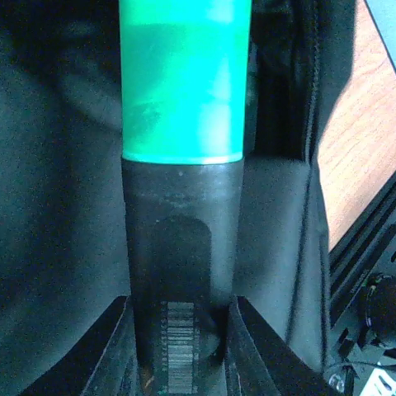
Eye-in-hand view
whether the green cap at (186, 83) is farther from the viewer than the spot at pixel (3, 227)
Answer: Nope.
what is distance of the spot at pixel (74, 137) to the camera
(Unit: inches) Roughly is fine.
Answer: Around 7 inches.
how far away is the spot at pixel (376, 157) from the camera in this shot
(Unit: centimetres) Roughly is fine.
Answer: Around 37 centimetres.
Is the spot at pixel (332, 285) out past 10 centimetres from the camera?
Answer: Yep.
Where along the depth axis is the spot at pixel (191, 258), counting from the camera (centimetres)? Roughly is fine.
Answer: Around 7 centimetres.
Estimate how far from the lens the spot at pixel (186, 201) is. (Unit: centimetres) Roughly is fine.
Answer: Around 7 centimetres.
